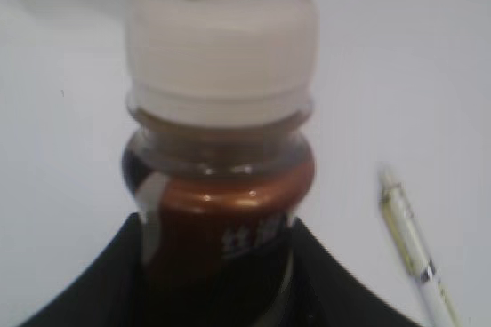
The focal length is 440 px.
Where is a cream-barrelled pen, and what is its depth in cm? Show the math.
Pixel: (397, 211)
Opposite edges: (406, 265), (429, 255)
Apparent size = √((429 - 406)² + (265 - 255)²) = 25 px
Real size ≈ 1.4 cm
Distance from the camera = focal length · real size / apparent size = 440 · 1.4 / 25 = 24.6 cm
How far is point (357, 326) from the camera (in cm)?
7.0
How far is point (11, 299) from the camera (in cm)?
23.2
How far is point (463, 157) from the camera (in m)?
0.268
